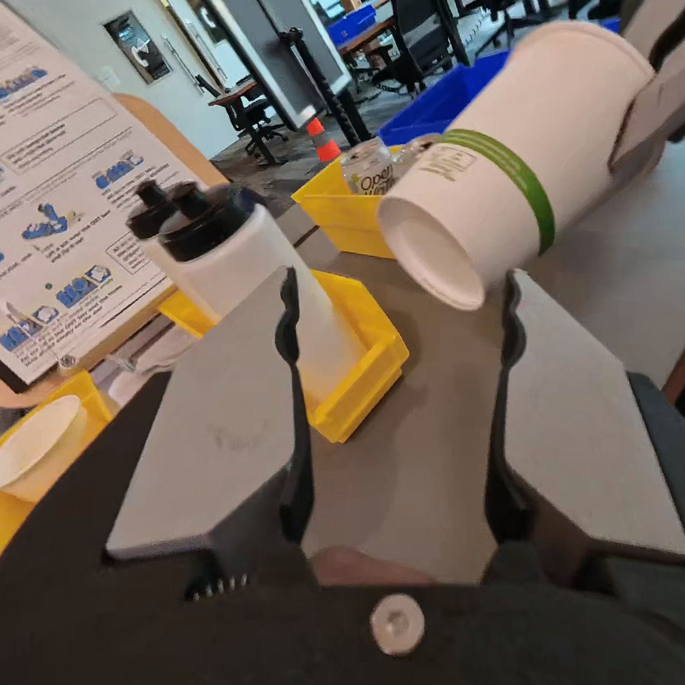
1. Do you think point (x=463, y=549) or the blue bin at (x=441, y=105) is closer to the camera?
The closer one is point (x=463, y=549).
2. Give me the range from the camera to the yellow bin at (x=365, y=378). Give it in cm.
Roughly 36.2 cm.
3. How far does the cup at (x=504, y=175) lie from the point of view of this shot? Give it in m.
It's roughly 0.159 m from the lens.
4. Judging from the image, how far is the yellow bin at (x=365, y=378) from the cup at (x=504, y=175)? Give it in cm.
The distance is about 22.6 cm.
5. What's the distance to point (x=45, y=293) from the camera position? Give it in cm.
It's 52.3 cm away.
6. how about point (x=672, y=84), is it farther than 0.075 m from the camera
Yes.
